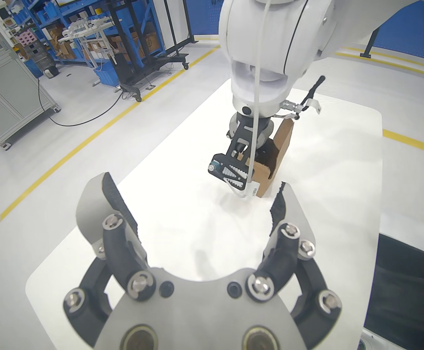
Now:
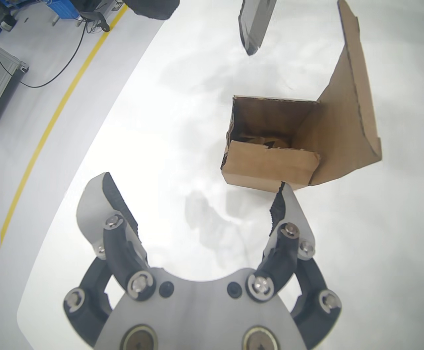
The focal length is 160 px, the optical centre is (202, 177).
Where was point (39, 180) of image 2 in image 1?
[35, 202]
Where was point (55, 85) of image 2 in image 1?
[82, 128]
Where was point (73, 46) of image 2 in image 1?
[107, 105]
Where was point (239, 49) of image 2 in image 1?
hidden
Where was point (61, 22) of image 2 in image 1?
[100, 85]
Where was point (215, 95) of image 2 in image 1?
[227, 142]
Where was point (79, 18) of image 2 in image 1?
[118, 87]
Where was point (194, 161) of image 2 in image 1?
hidden
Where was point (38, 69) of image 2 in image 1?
[70, 113]
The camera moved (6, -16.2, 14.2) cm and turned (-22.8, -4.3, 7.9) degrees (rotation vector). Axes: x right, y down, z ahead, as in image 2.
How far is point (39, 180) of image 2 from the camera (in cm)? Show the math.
In image 1: (35, 202)
Lens distortion: too large to triangulate
Depth ~ 132.2 cm
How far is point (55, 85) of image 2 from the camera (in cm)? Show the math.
In image 1: (82, 128)
Lens distortion: too large to triangulate
Depth ~ 151.2 cm
